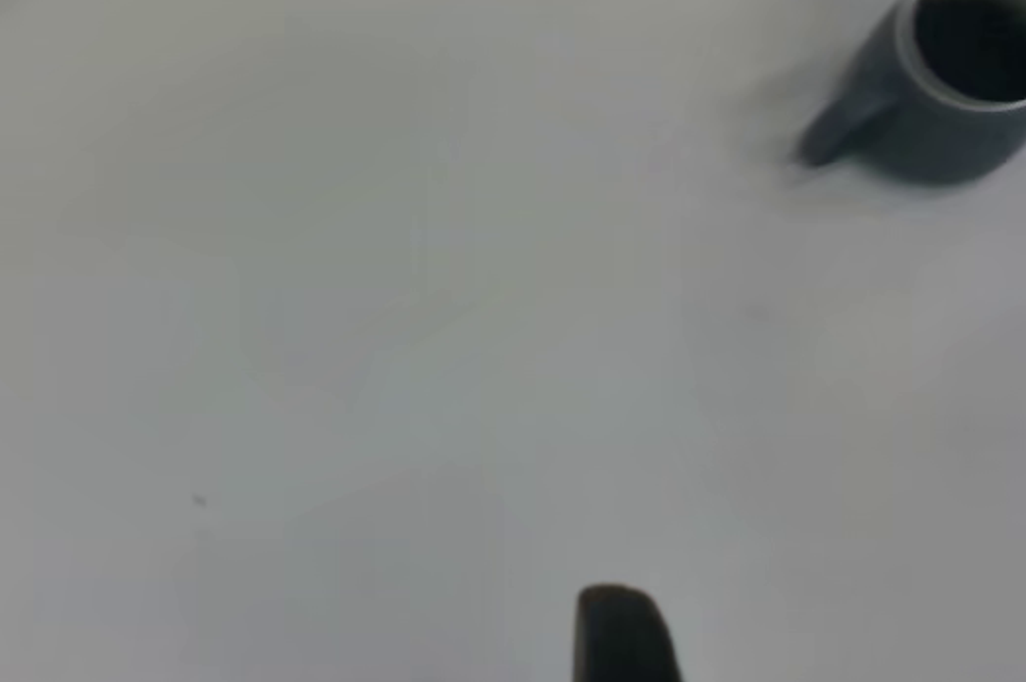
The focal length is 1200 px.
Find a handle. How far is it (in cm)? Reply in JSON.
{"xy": [848, 118], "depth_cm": 59.5}
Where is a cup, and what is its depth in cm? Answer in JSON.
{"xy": [934, 106], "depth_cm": 55.3}
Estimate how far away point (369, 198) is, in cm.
64.3
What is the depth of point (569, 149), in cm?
64.0
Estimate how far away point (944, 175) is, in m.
0.609
